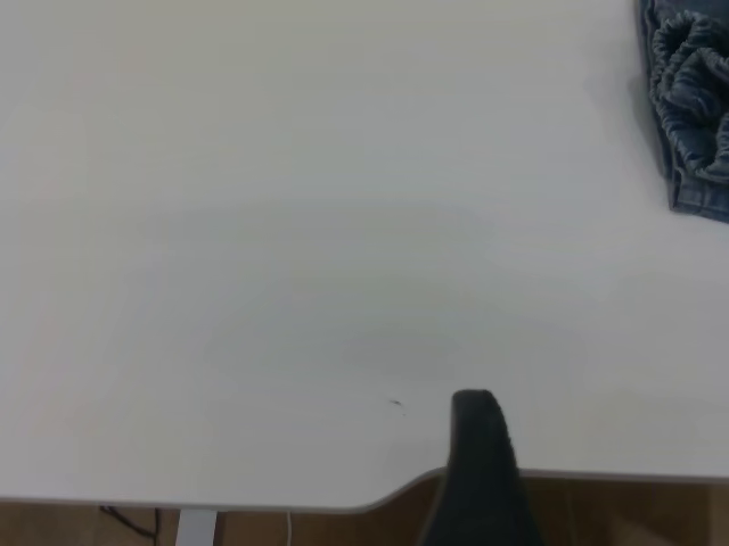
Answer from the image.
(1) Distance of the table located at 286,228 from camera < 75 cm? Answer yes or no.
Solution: yes
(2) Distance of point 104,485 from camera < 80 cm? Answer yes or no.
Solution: yes
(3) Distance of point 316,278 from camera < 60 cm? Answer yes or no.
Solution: yes
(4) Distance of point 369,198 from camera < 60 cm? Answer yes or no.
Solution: yes
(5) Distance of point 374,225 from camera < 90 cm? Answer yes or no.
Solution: yes
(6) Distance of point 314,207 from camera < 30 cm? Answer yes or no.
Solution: no
